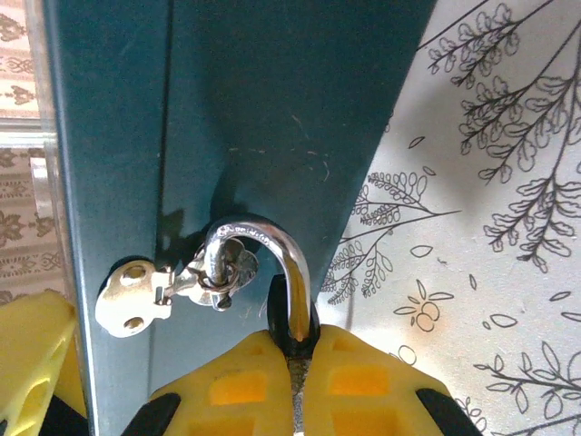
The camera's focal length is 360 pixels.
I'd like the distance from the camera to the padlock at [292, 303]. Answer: About 8.4 cm.
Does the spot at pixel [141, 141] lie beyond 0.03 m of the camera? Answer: yes
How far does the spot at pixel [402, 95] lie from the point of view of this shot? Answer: Its depth is about 9.0 cm.
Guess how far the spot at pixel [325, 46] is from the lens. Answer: 7.3 cm from the camera.
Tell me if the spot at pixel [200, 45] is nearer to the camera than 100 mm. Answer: yes
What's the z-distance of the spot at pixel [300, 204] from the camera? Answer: That's 9.6 cm.
